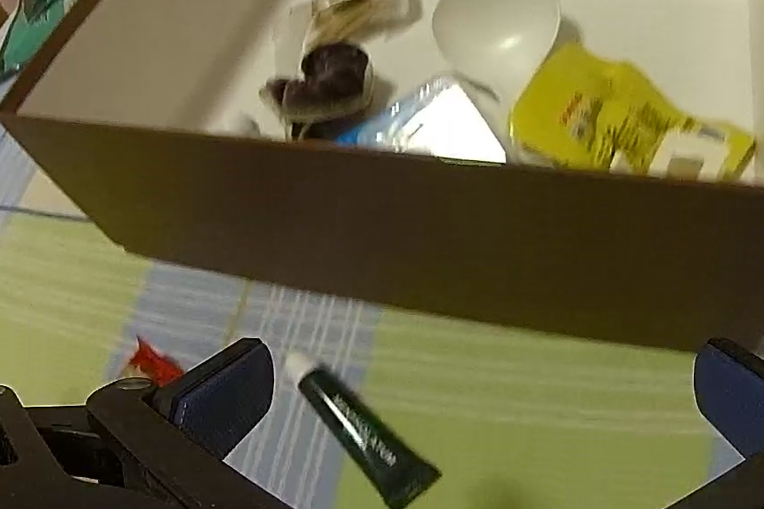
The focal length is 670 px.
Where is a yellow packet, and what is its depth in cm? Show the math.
Pixel: (590, 112)
Edges: (526, 87), (742, 170)
Apparent size = √((742 − 526)² + (170 − 87)²) = 231 px
Actual size ≈ 10.6 cm
Depth = focal length × actual size ÷ apparent size = 670 × 10.6 ÷ 231 = 30.7 cm
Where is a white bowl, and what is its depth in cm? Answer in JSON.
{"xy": [496, 24], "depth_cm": 36.2}
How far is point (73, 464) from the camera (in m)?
0.073
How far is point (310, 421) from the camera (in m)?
0.270
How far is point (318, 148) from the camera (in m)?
0.198
